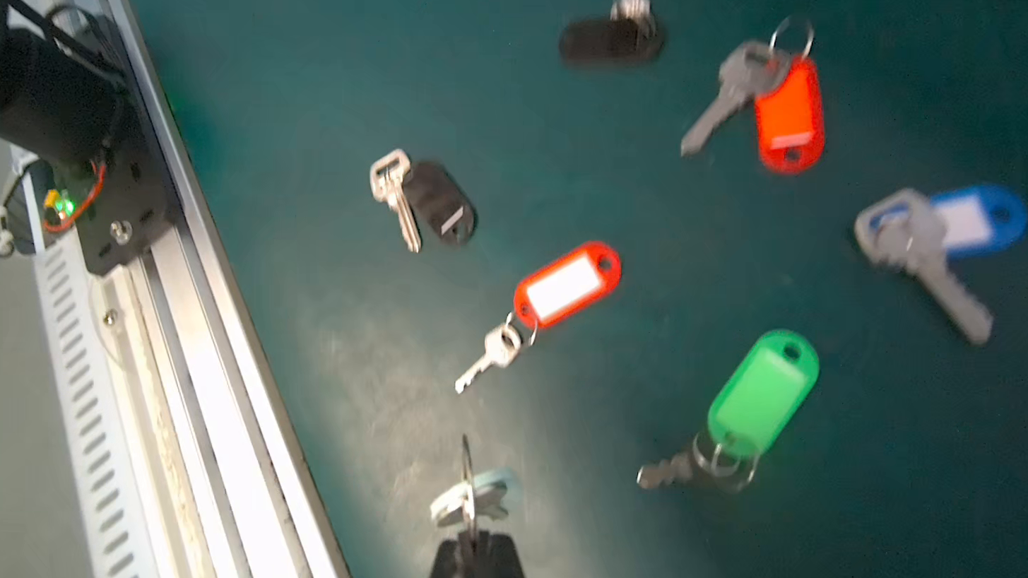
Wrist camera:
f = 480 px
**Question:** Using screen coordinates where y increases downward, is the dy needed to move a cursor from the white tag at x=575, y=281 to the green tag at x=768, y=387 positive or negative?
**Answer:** positive

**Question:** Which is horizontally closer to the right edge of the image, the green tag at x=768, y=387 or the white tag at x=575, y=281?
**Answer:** the green tag

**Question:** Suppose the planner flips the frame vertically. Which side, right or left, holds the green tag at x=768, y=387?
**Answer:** right

